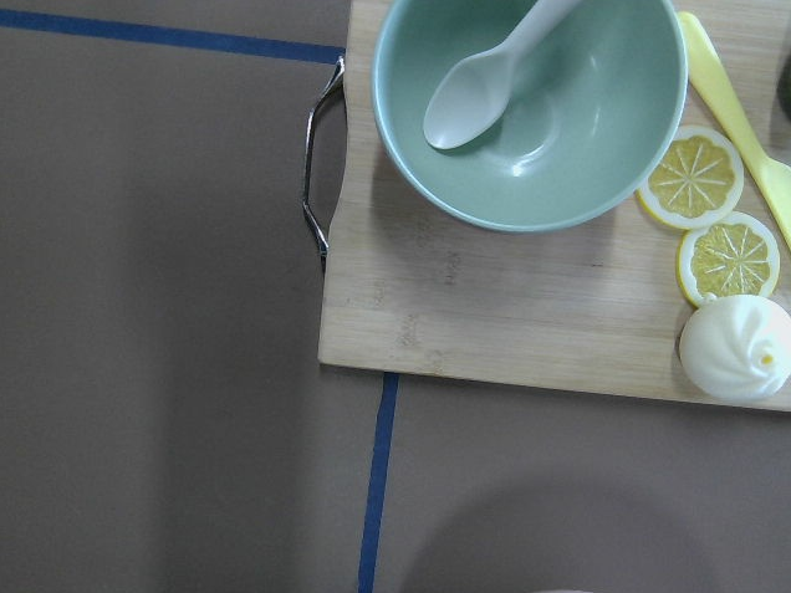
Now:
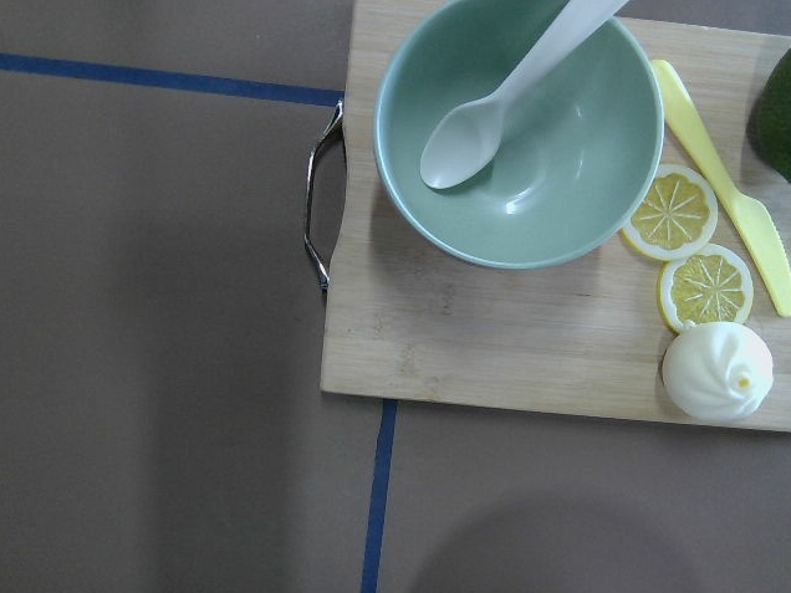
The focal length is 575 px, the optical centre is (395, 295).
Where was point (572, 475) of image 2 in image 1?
[581, 455]
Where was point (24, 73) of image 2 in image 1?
[14, 29]
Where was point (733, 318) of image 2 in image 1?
[757, 292]
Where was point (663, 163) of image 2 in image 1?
[686, 124]
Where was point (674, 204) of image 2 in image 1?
[697, 169]
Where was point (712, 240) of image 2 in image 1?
[736, 208]
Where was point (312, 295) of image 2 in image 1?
[311, 262]
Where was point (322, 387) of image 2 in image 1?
[321, 359]
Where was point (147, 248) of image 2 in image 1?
[140, 212]
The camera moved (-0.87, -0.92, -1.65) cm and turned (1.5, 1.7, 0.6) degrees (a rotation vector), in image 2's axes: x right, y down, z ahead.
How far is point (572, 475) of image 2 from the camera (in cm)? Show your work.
Same point in image 1: (581, 455)
Lens distortion: small
Corrected for the turn = (581, 455) rotated by (-1.5, -1.7, -0.6) degrees = (565, 468)
Disparity in x = 565 − 572 = -7 px, too small to triangulate
Depth by eye ≈ 35.9 cm
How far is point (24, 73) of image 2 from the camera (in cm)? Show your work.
Same point in image 1: (14, 29)
Lens distortion: small
Corrected for the turn = (14, 29) rotated by (-1.5, -1.7, -0.6) degrees = (-9, 46)
Disparity in x = -9 − 24 = -33 px
Pixels from centre = -9 − 395 = -404 px
Depth = (focal length × move right − pixels from centre × move ahead) ÷ disparity = (575 × (-0.87) − (-404) × (-1.65)) ÷ (-33) = (-500.25 − 666.6) ÷ (-33) = -1166.85 ÷ (-33) = 35.4 cm
